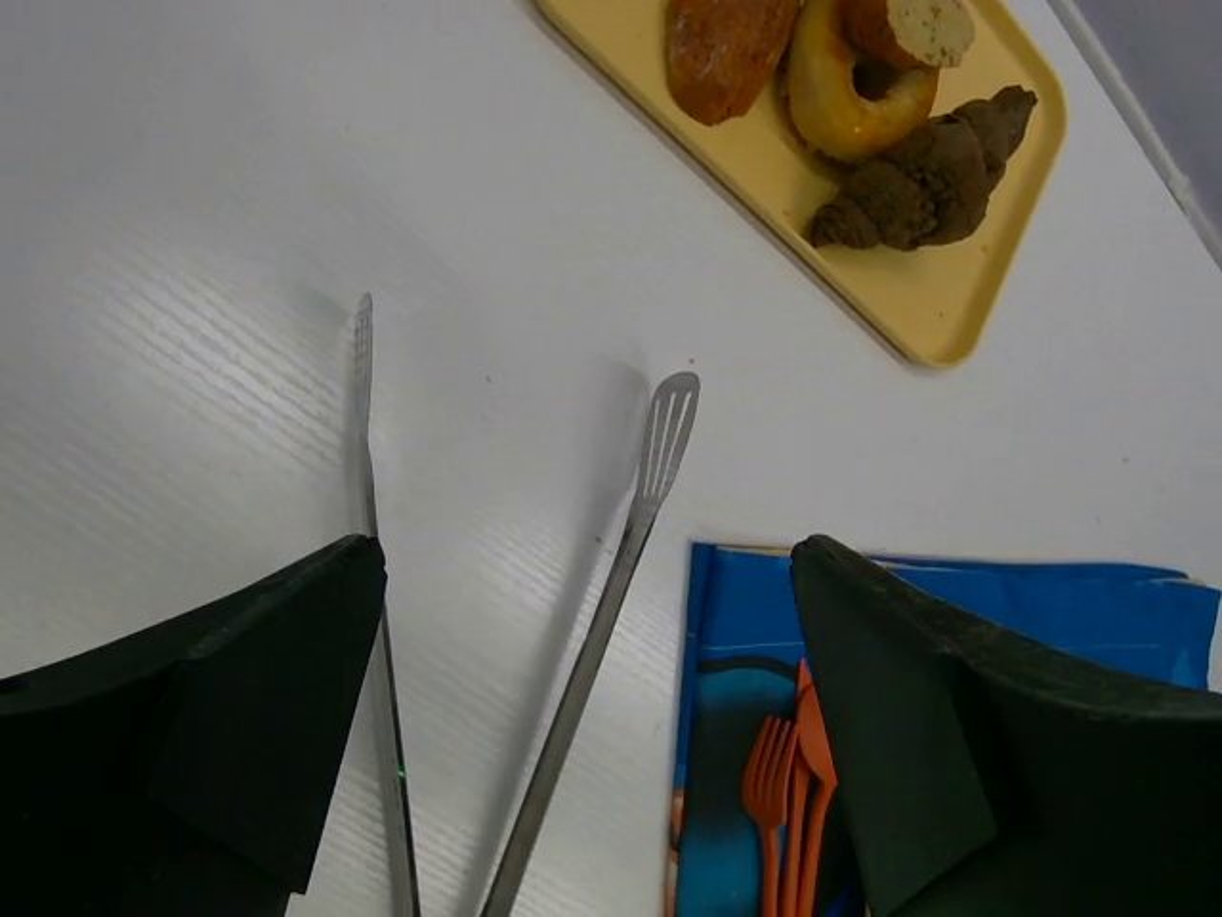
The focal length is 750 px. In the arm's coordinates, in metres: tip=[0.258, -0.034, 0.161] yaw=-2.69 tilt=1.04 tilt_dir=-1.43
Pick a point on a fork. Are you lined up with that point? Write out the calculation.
Fork: at (766, 778)
Where the gripper would land if it went straight down: (418, 541)
Error right in the picture ≈ 0.157 m
Error up in the picture ≈ -0.111 m
Picture right, in the arm's axes = (cos(yaw), sin(yaw)) = (cos(-2.69), sin(-2.69)) = (-0.900, -0.436)
Picture up, in the arm's axes = (-sin(yaw), cos(yaw)) = (0.436, -0.900)
Move = error right * picture right + error up * picture up = 0.157 * (-0.900, -0.436) + (-0.111) * (0.436, -0.900) = (-0.190, 0.031) m
Target = tip + move = (0.258, -0.034) + (-0.190, 0.031) = (0.068, -0.003) m
Length of the move = sqrt((-0.190)^2 + 0.031^2) = 0.193 m
Lined up (within 0.02 m)? 0.193 >= 0.02, so no
